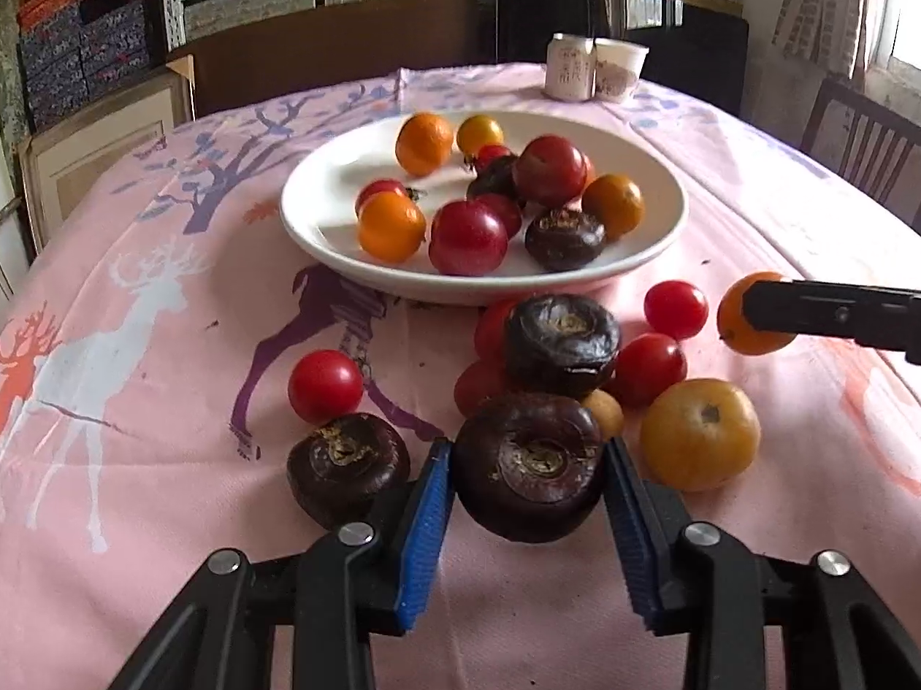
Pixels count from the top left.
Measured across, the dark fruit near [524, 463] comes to 4 centimeters.
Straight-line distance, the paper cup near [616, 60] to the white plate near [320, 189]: 44 centimeters.
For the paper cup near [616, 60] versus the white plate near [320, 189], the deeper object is the paper cup.
